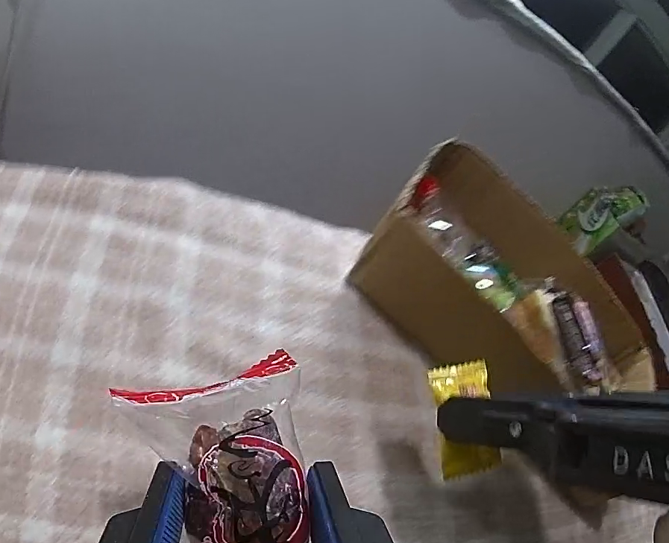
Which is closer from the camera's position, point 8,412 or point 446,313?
point 8,412

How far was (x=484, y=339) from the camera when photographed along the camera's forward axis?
0.248m

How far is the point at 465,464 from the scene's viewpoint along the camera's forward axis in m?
0.182

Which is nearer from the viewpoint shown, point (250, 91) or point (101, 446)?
point (101, 446)

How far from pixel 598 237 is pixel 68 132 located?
1.013m

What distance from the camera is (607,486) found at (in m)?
0.114

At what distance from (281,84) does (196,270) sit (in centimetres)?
49.9

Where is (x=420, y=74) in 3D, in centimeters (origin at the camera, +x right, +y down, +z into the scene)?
(14.1, -30.7, 65.8)

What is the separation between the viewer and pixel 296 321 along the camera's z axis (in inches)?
9.53

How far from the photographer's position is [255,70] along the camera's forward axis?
618mm

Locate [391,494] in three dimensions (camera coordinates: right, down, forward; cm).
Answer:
(3.1, 10.8, 20.7)

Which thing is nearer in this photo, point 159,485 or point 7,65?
point 159,485

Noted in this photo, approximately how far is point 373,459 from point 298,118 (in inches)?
23.29

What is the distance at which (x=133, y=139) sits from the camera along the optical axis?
664mm

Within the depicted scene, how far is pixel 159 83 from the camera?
600 mm

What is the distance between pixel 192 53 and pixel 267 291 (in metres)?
0.488

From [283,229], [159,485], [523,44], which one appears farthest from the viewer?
[523,44]

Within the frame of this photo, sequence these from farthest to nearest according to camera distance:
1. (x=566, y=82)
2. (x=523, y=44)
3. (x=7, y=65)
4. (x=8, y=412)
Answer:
(x=566, y=82) → (x=523, y=44) → (x=7, y=65) → (x=8, y=412)

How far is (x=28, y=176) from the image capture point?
0.696 feet

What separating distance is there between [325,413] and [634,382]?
0.990 feet

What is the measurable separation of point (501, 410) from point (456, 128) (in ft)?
2.209

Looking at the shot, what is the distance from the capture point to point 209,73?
607 millimetres

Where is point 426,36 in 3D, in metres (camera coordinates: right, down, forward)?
(0.149, -0.350, 0.609)
